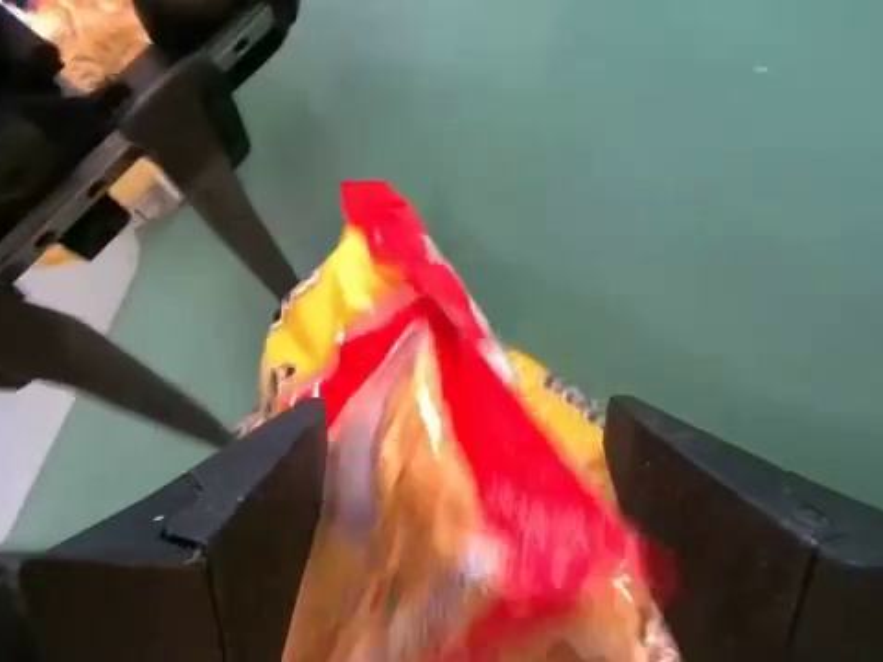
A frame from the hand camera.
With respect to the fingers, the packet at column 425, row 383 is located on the left.
